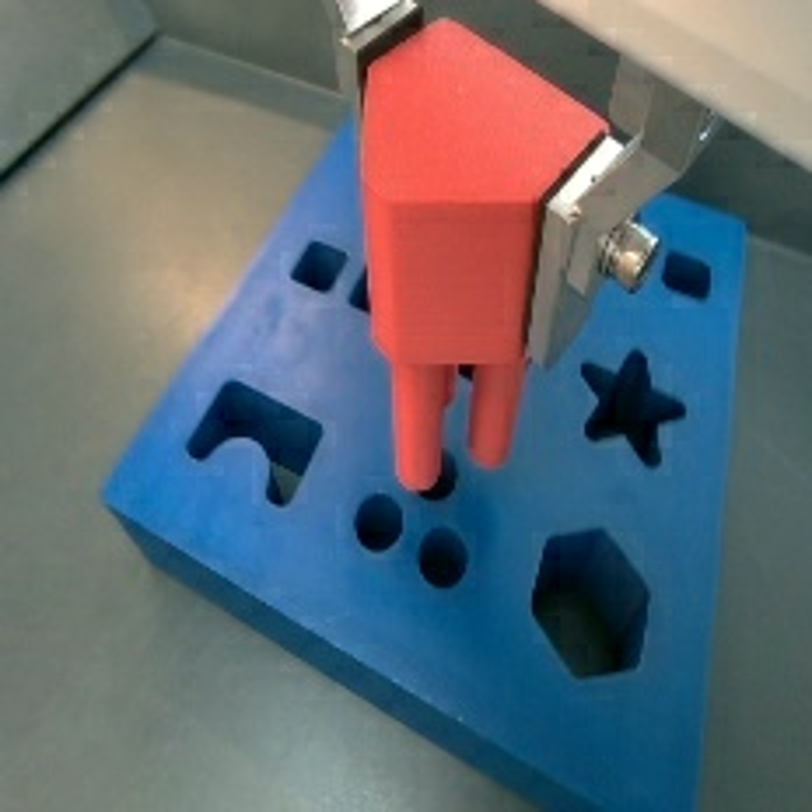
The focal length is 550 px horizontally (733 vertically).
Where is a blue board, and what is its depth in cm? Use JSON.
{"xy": [505, 628], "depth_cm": 19.1}
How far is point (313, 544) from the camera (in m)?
0.20
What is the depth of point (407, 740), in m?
0.22
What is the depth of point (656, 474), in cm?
22.0
